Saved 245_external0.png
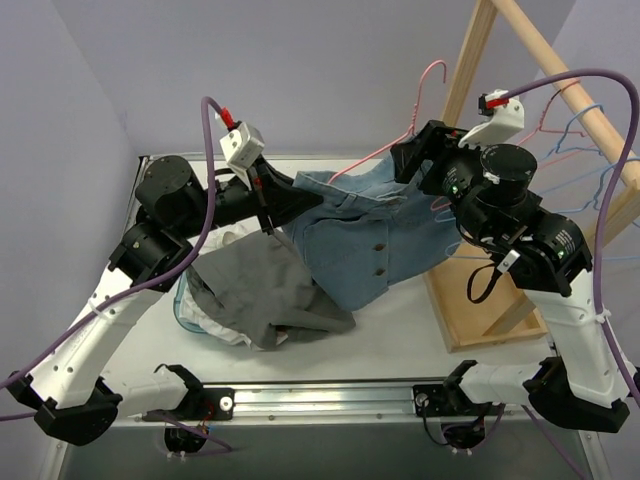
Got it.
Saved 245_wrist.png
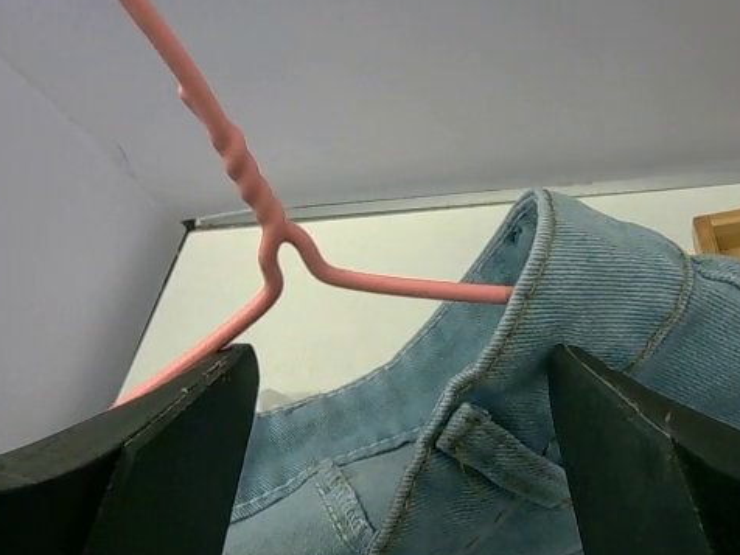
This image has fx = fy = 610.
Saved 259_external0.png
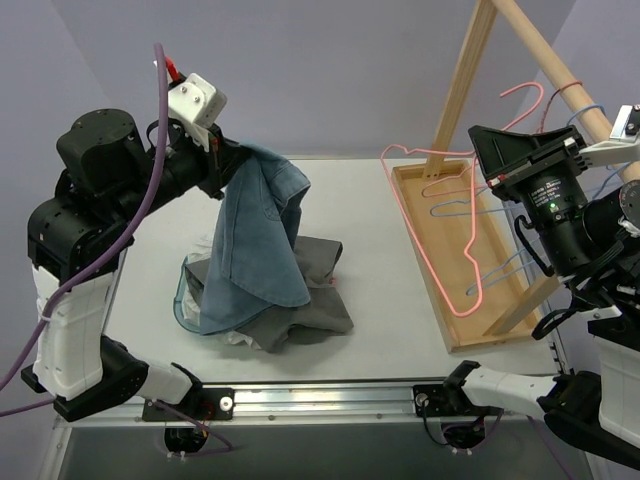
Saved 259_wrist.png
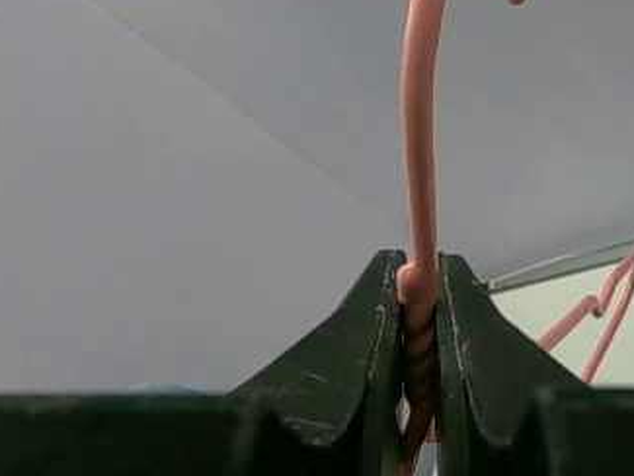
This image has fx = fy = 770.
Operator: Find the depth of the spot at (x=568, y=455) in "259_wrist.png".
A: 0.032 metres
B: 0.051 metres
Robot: A: 0.032 metres
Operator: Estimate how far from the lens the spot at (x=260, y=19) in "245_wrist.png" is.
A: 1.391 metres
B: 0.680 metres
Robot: B: 0.680 metres
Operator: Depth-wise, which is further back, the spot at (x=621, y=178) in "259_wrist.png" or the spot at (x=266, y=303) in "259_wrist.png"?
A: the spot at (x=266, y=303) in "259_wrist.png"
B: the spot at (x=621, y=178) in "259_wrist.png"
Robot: A: the spot at (x=266, y=303) in "259_wrist.png"
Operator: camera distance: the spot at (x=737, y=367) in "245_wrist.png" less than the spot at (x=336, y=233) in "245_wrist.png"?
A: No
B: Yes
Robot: B: Yes
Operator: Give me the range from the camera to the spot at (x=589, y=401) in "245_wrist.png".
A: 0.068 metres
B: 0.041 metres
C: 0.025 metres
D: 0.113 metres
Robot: D: 0.113 metres
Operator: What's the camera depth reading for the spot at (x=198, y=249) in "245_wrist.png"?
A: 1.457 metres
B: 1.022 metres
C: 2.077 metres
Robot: B: 1.022 metres
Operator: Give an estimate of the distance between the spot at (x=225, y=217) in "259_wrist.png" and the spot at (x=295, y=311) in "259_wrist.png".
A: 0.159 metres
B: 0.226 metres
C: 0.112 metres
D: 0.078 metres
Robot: A: 0.159 metres
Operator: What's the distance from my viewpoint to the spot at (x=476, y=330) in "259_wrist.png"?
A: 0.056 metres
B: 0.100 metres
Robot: B: 0.100 metres
